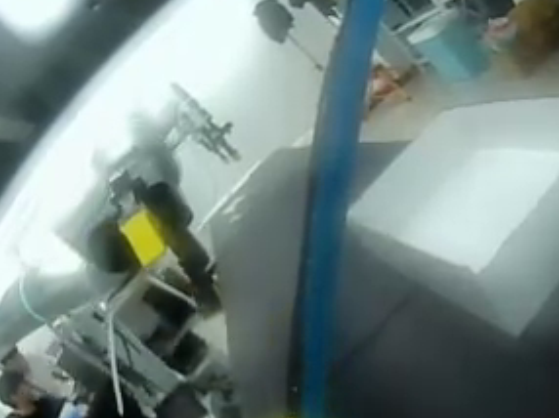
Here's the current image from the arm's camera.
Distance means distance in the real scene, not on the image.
- d(the spot at pixel column 503, row 41, the spot at pixel column 387, row 51): 7.9 ft
- lens-to-spot at pixel column 204, row 32 distance: 14.3 ft
- nearest to cam (the spot at pixel column 0, row 141|the spot at pixel column 387, row 51): The spot at pixel column 0, row 141
- the spot at pixel column 210, row 379 distance from the spot at pixel column 133, row 358: 1.5 ft
- camera range to the spot at pixel column 503, row 41: 8.1 ft
- range to the spot at pixel column 38, row 165: 13.6 ft
